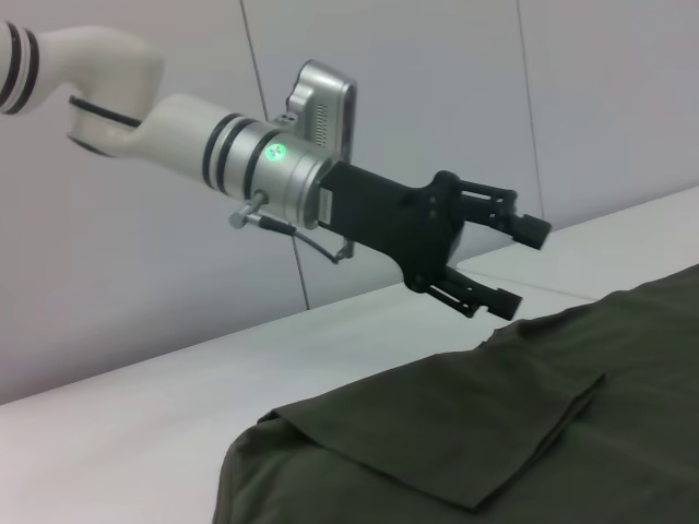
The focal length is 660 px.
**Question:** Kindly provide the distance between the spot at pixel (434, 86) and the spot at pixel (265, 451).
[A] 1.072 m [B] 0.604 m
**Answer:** B

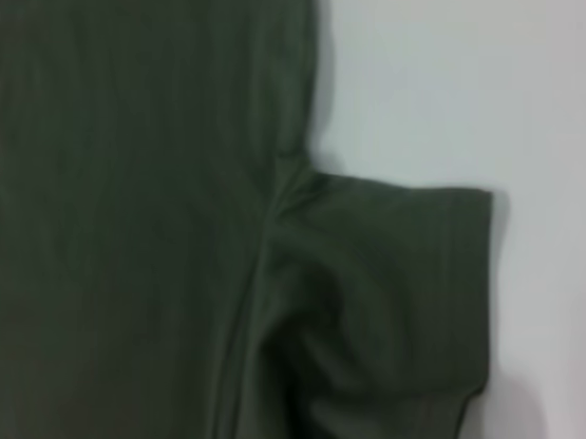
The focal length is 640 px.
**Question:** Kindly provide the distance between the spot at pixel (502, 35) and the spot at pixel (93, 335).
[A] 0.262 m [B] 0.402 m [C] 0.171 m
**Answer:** A

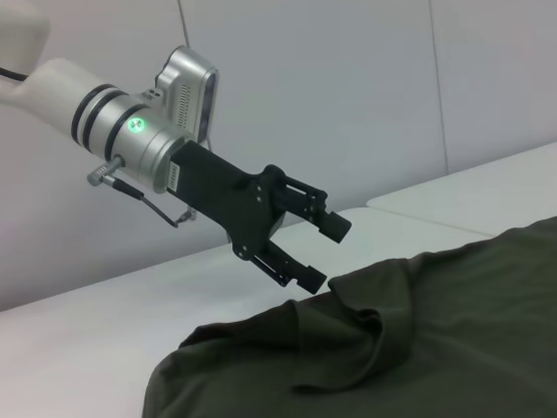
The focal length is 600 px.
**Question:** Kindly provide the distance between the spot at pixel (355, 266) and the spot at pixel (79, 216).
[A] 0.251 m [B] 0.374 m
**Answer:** B

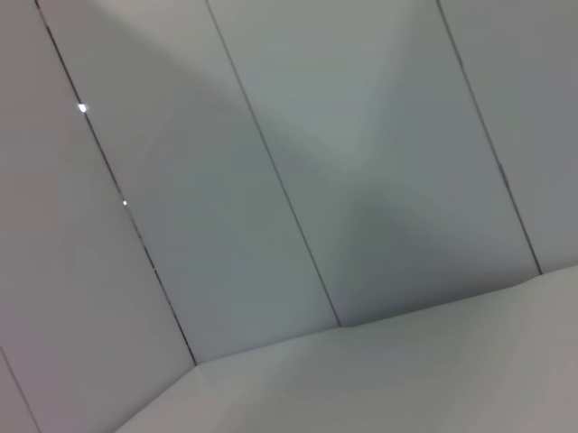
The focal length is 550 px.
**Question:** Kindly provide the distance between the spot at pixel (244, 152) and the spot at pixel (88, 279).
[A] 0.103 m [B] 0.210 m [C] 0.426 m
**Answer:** C

